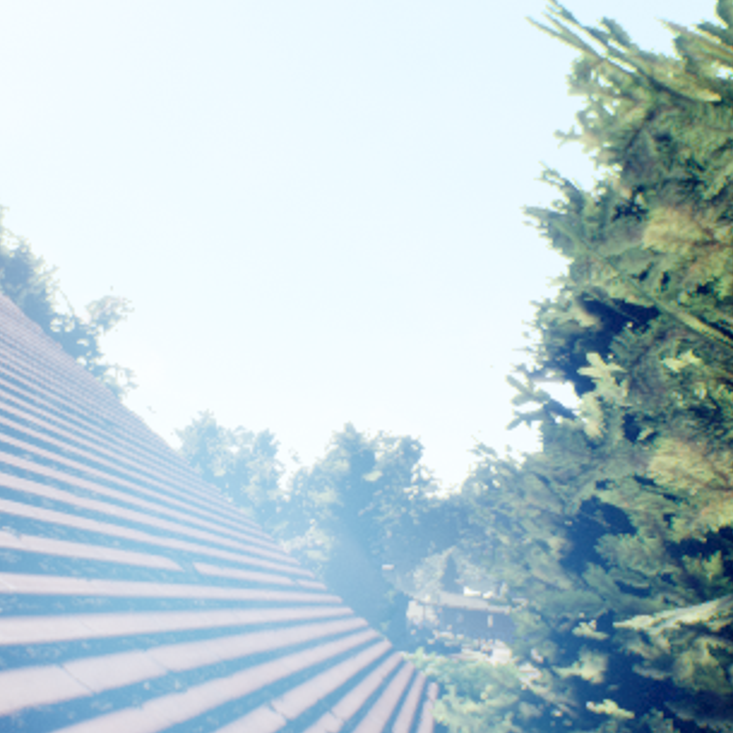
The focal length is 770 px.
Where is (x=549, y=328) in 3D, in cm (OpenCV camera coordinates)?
(193, -39, 915)

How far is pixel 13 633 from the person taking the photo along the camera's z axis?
196cm

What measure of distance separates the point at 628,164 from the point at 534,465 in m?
6.28

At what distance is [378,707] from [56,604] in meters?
3.83

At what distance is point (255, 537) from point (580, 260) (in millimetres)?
6182

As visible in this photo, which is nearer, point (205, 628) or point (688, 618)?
point (688, 618)

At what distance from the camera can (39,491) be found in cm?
320

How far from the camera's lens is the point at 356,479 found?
53.6m

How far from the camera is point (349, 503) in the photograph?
52.4 metres

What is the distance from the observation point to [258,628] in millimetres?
4521

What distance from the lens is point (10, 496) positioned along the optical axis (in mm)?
2842

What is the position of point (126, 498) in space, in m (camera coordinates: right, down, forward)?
(-1.48, 0.81, 4.48)

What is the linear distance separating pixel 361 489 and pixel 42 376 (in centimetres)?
4770

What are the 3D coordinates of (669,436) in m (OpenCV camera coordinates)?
(0.79, 0.20, 2.27)

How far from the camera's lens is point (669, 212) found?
2.57 meters

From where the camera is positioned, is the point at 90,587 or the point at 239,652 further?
the point at 239,652

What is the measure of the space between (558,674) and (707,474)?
6.43 m

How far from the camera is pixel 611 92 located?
3116 mm

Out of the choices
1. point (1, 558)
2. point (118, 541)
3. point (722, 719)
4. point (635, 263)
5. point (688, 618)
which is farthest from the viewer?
point (118, 541)

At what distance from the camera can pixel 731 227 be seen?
247cm

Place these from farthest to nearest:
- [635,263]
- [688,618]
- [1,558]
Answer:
[635,263] > [688,618] > [1,558]

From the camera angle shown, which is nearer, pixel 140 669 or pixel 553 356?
pixel 140 669

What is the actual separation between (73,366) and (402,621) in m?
70.7
